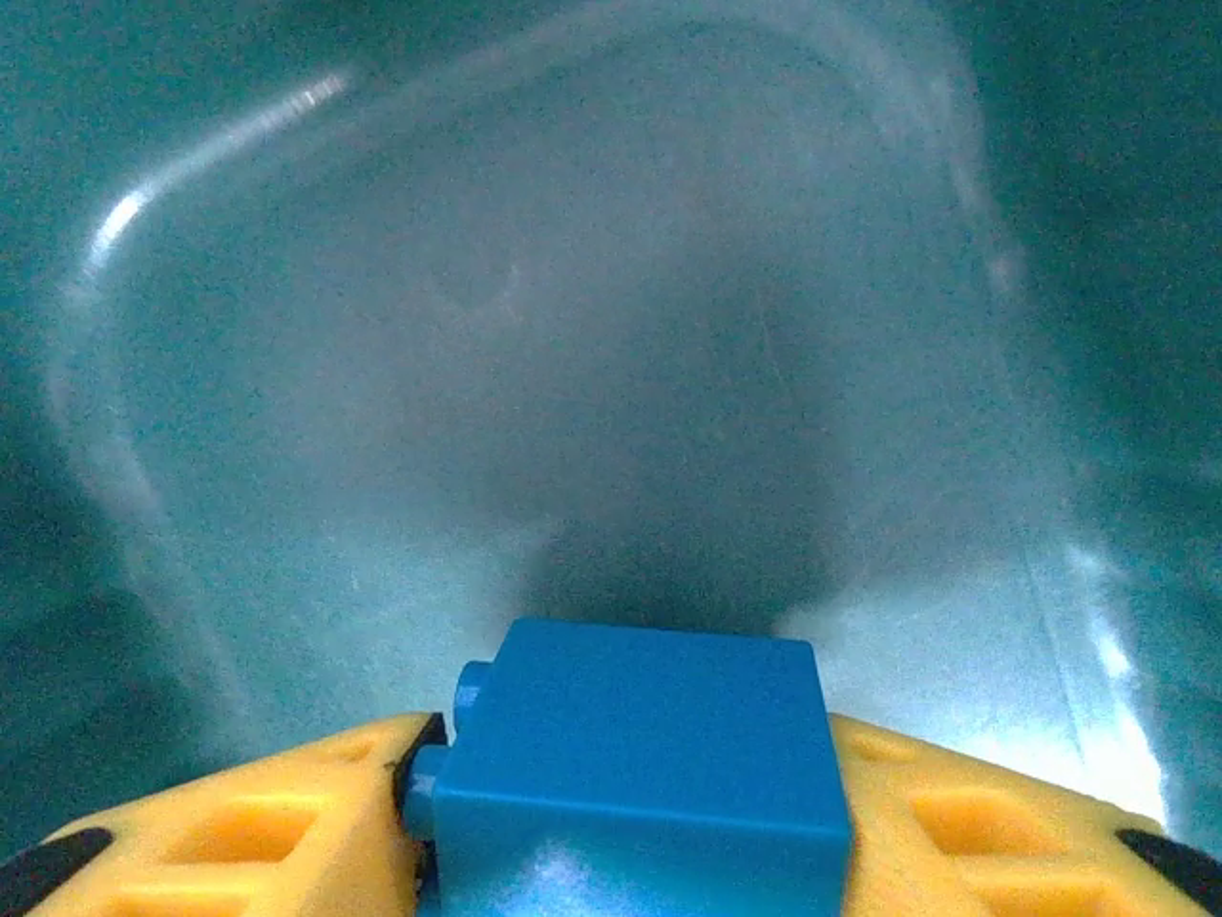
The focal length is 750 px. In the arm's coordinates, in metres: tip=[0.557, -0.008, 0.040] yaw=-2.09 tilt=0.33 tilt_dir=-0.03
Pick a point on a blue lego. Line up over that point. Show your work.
Blue lego: at (640, 736)
Where the gripper would land: (616, 750)
Error right in the picture ~ 0.006 m
Error up in the picture ~ 0.012 m
Picture right, in the arm's axes = (cos(yaw), sin(yaw)) = (cos(-2.09), sin(-2.09)) = (-0.496, -0.868)
Picture up, in the arm's axes = (-sin(yaw), cos(yaw)) = (0.868, -0.496)
Move = error right * picture right + error up * picture up = 0.006 * (-0.496, -0.868) + 0.012 * (0.868, -0.496) = (0.007, -0.011) m
Goal = tip + move = (0.557, -0.008) + (0.007, -0.011) = (0.564, -0.019) m
Length of the move = sqrt(0.007**2 + (-0.011)**2) = 0.013 m
Lined up before the move (within 0.02 m)? 0.013 < 0.02, so yes
